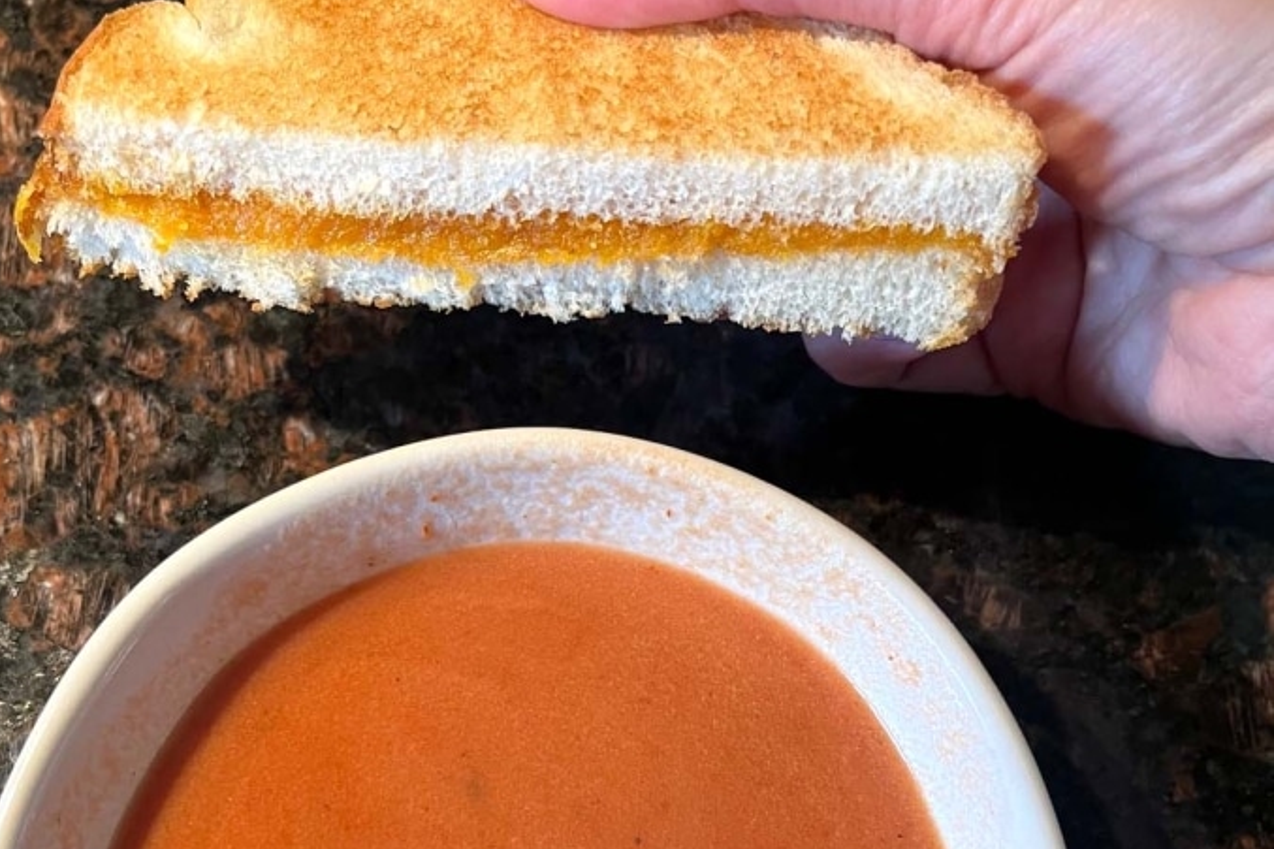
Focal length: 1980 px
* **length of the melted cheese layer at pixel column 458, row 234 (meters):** 0.131
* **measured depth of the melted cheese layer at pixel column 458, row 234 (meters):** 0.266
